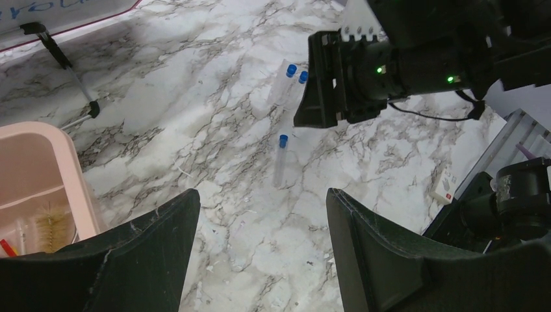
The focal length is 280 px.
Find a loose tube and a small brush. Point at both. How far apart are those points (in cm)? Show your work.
Loose tube: at (281, 159), depth ≈ 43.4 cm
Small brush: at (49, 224), depth ≈ 33.1 cm
Offset across the image ≈ 28.8 cm
Depth offset = 43.4 − 33.1 = 10.3 cm
Distance = √(offset across the image² + depth offset²) = √(28.8² + 10.3²) = 30.6 cm
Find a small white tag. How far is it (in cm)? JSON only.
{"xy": [445, 187], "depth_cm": 45.8}
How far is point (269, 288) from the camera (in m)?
0.356
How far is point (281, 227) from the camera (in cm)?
39.1
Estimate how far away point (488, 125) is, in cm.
56.5
